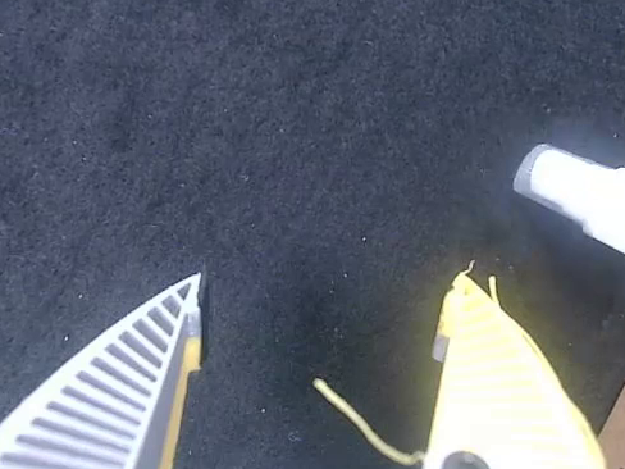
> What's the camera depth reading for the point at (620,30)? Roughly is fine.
8 inches
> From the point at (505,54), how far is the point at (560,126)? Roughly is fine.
1 inch
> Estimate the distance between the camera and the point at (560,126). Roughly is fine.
8 inches
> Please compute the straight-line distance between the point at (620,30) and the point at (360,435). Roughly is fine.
6 inches
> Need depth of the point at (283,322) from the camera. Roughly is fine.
7 inches
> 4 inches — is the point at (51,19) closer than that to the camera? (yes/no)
No
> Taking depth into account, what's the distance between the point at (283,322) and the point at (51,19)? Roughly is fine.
4 inches
